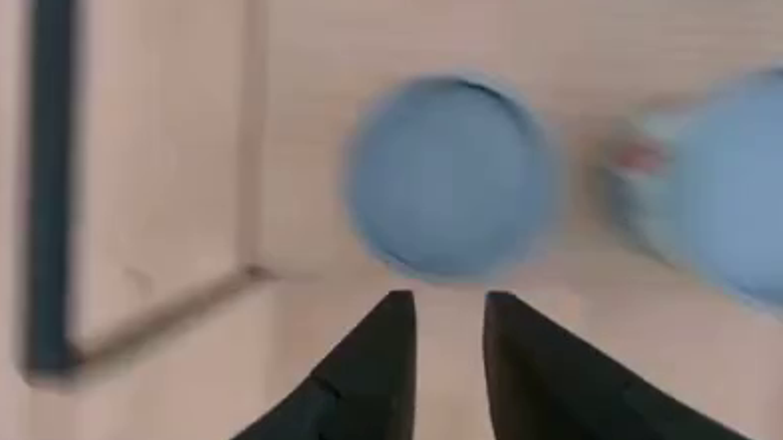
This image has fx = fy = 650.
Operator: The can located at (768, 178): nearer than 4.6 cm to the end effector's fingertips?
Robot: No
